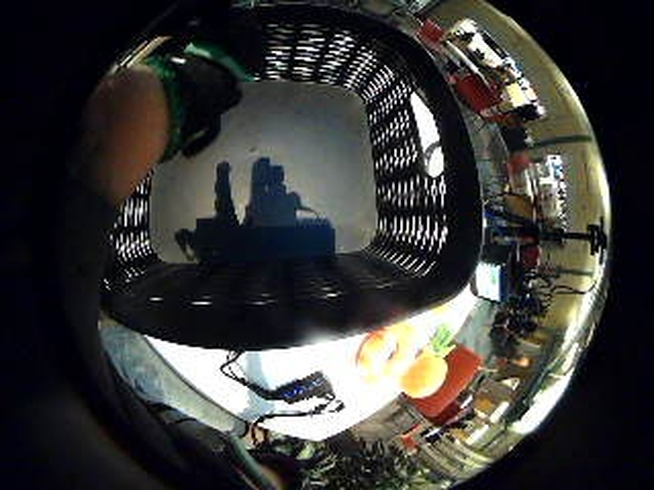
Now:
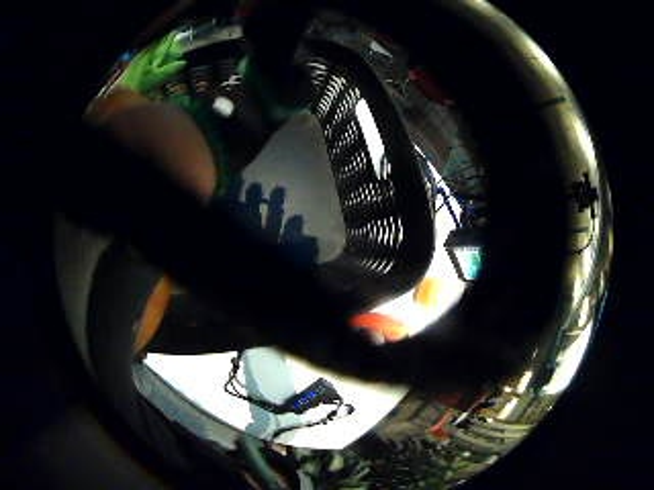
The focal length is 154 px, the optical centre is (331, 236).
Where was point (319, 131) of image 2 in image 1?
[364, 115]
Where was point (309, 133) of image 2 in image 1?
[353, 115]
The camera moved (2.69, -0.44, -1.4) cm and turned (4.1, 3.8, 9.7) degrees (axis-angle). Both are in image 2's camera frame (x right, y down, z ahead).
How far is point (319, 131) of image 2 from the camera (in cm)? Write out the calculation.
In image 1: (364, 115)
Lens distortion: too large to triangulate
Estimated depth ~ 23.9 cm
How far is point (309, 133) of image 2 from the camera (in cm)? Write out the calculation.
In image 1: (353, 115)
Lens distortion: too large to triangulate
Estimated depth ~ 23.2 cm
